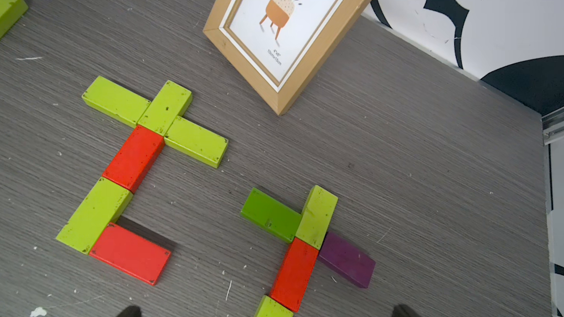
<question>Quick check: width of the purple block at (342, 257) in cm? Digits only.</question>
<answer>3.2</answer>
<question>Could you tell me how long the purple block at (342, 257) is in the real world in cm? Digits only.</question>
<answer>5.9</answer>
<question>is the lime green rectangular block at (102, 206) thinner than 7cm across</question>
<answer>Yes.</answer>
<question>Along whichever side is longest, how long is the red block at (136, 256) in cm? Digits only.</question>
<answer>6.0</answer>
